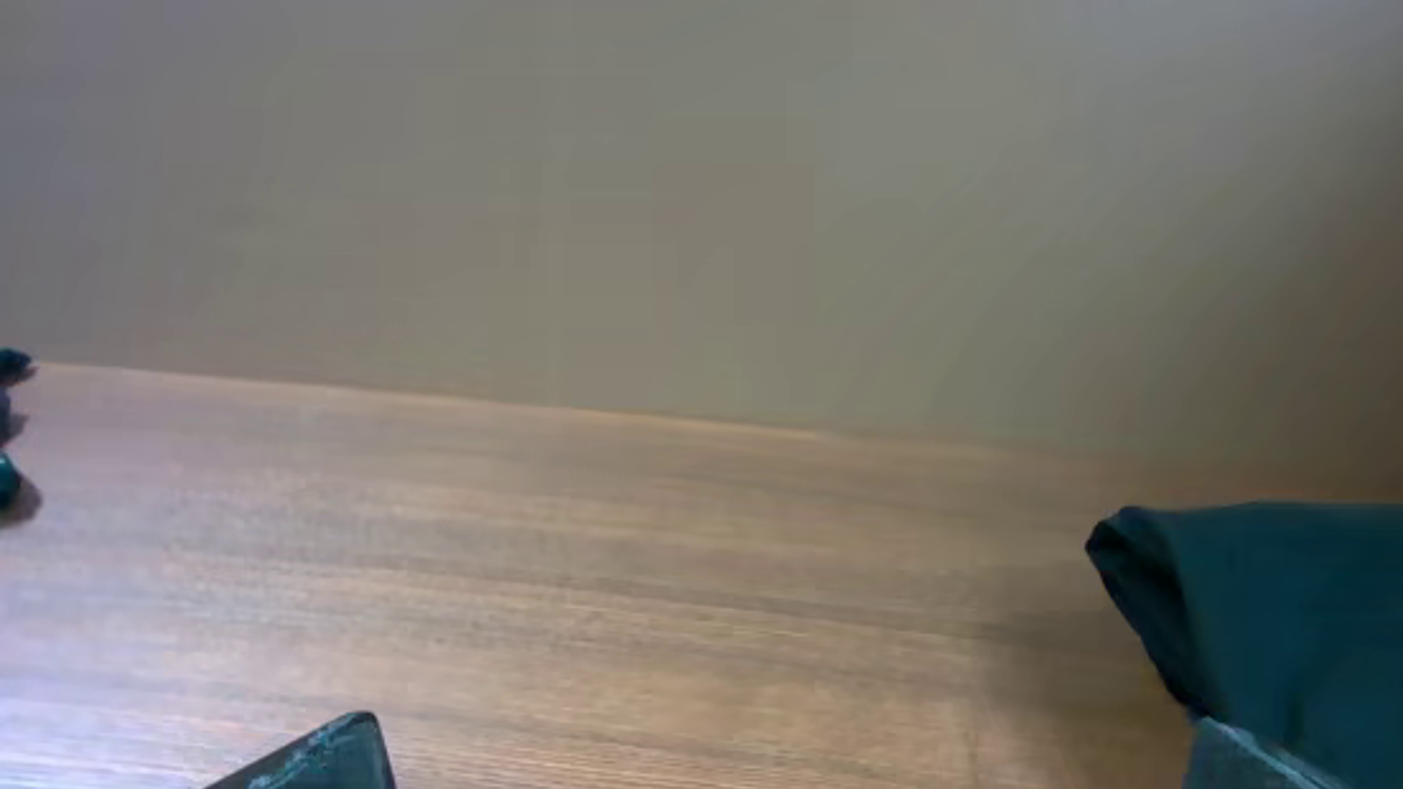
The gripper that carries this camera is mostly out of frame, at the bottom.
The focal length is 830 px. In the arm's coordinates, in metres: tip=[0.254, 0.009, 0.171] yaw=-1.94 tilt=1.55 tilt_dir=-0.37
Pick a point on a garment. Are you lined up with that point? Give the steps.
Garment: pixel (1394, 635)
Spot straight below the gripper: below the picture
Gap right in the picture ~ 0.210 m
Gap up in the picture ~ 0.162 m
Picture right, in the arm's axes = (cos(yaw), sin(yaw)) = (cos(-1.94), sin(-1.94)) = (-0.361, -0.933)
Picture up, in the arm's axes = (-sin(yaw), cos(yaw)) = (0.933, -0.361)
Move = gap right * picture right + gap up * picture up = 0.210 * (-0.361, -0.933) + 0.162 * (0.933, -0.361) = (0.075, -0.254) m
New position = tip + move = (0.254, 0.009) + (0.075, -0.254) = (0.329, -0.245) m
Length of the move = sqrt(0.075**2 + (-0.254)**2) = 0.265 m
Lined up (within 0.02 m)? 0.265 >= 0.02, so no
